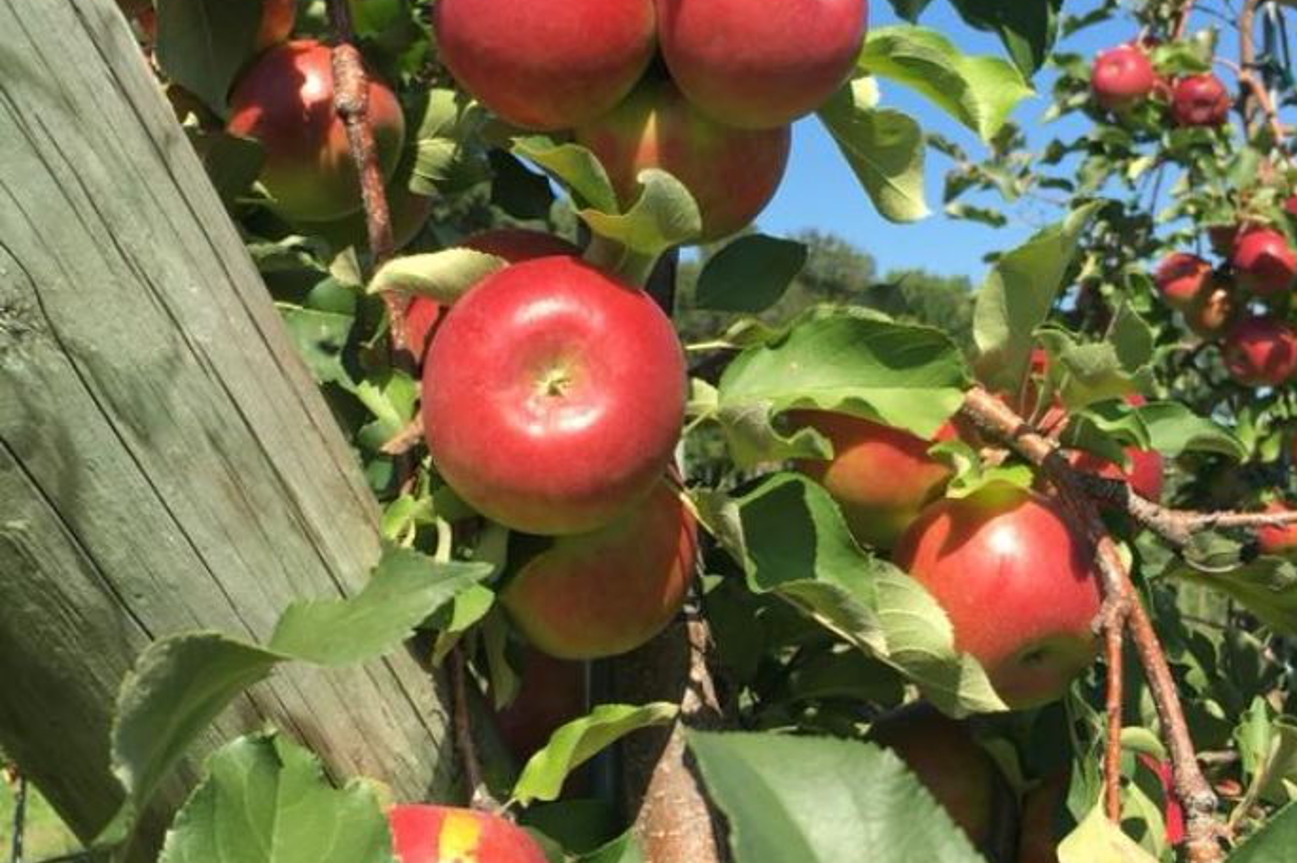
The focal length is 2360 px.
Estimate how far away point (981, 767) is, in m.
0.88
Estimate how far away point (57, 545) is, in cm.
59.8
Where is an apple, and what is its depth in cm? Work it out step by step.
Location: (551, 396)
Opposite edges: (534, 532), (572, 258)
Apparent span = √((572 - 534)² + (532 - 258)²) = 277 px
Real span ≈ 8.1 cm
Depth = focal length · real span / apparent span = 2360 · 8.1 / 277 = 69.0 cm
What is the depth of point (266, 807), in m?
0.56
